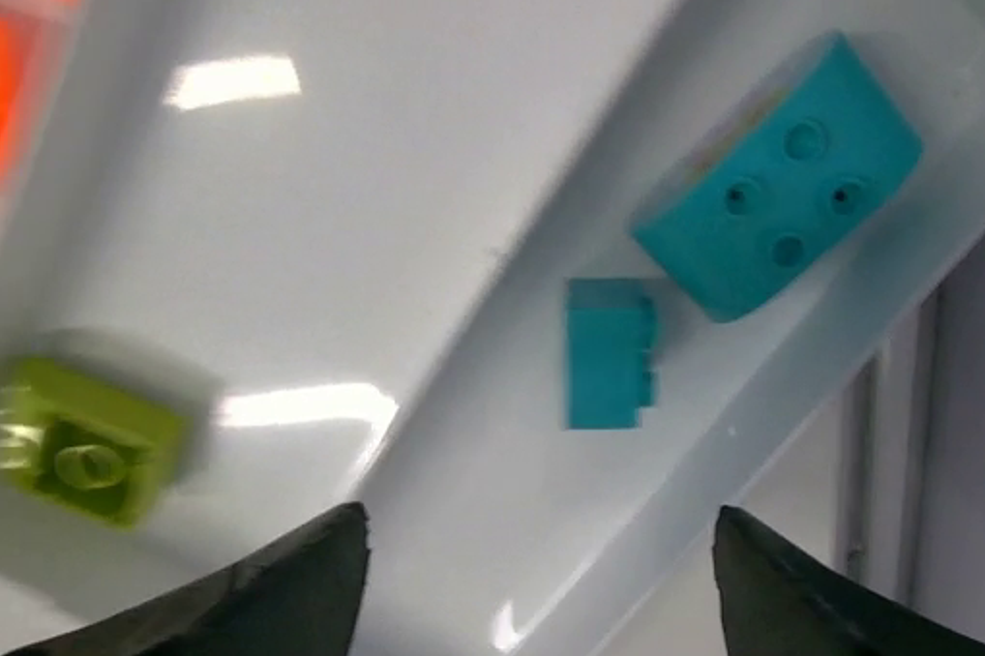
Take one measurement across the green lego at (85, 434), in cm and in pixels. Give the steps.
Physical span ≈ 3.6 cm
Opposite edges: (58, 503), (107, 383)
Span in pixels = √((107 - 58)² + (503 - 383)²) = 130 px
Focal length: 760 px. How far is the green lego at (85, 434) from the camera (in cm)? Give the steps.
Distance = focal length · physical span / span in pixels = 760 · 3.6 / 130 = 21.0 cm
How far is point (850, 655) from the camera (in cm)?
7.9
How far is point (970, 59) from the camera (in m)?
0.181
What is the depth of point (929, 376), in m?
0.236
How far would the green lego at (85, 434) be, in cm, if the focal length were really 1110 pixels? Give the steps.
Distance = focal length · physical span / span in pixels = 1110 · 3.6 / 130 = 30.7 cm
